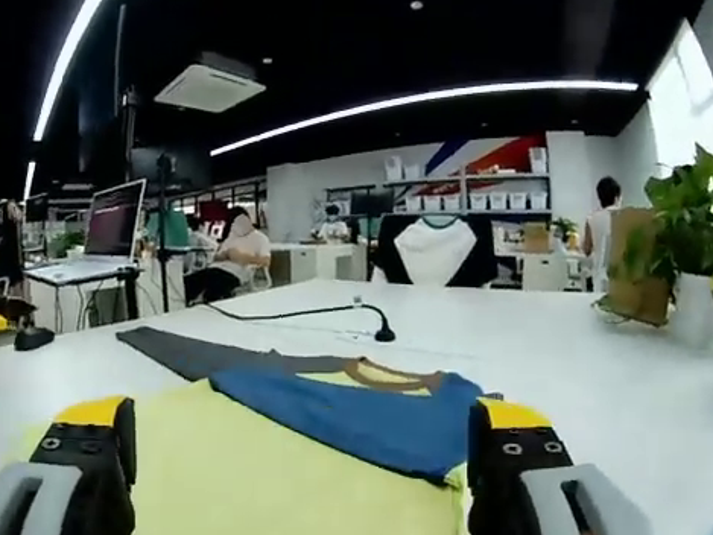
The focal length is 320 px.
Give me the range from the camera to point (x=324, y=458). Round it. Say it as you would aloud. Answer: Twenty-four centimetres.
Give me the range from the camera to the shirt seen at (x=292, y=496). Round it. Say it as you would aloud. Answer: Nineteen centimetres.
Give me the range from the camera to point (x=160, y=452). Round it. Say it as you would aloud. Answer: Twenty-one centimetres.
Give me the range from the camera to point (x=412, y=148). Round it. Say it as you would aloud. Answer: Five hundred forty-four centimetres.
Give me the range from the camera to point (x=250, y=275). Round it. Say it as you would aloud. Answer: Two hundred sixty-four centimetres.
